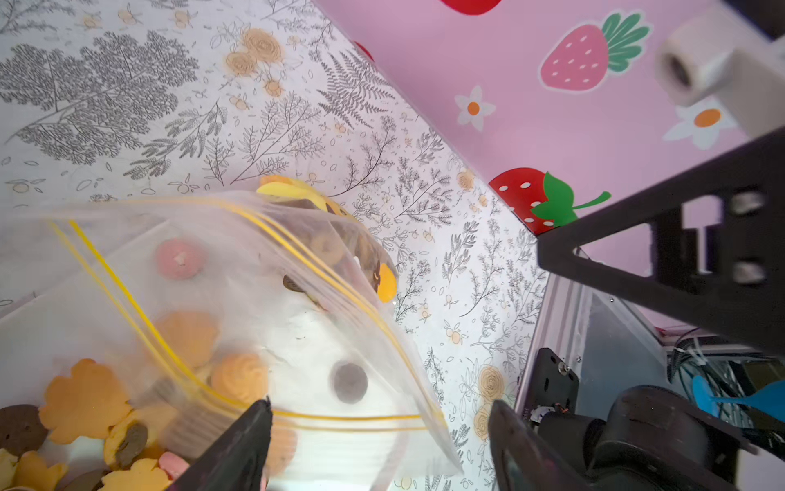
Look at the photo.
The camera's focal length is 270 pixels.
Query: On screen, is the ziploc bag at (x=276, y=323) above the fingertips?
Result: yes
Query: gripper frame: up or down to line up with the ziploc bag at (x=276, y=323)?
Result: down
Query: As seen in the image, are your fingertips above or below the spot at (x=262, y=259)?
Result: below
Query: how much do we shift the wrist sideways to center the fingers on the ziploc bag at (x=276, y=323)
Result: 3.5 inches to the left
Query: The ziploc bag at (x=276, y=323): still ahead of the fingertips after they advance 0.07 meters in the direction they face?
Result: yes
